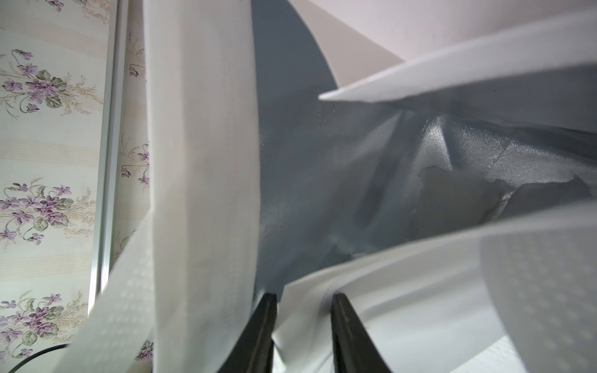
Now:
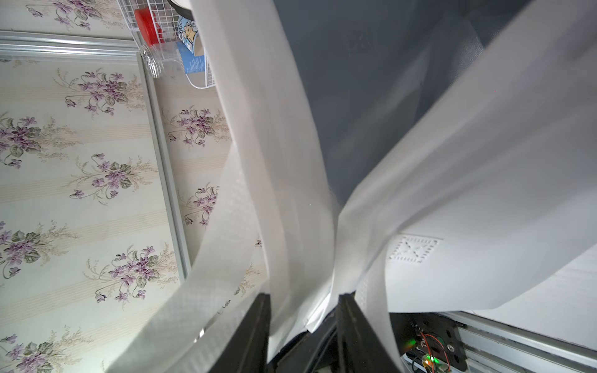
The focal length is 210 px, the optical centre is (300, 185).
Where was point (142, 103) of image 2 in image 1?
[105, 15]
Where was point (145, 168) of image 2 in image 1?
[87, 94]
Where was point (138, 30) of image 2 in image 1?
out of view
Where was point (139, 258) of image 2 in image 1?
[46, 196]
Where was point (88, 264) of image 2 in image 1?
out of view
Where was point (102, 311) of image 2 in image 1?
out of view
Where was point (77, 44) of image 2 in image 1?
out of view
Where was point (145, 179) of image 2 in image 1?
[83, 107]
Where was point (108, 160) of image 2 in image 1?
[36, 65]
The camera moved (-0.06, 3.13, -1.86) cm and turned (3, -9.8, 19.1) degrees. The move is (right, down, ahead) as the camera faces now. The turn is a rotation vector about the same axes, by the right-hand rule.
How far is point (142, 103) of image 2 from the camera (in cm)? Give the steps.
In image 1: (105, 15)
Lens distortion: small, but non-square pixels can throw off triangulation
Estimated depth ~ 58.6 cm
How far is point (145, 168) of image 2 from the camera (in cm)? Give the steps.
In image 1: (87, 94)
Lens distortion: small, but non-square pixels can throw off triangulation
Estimated depth ~ 56.0 cm
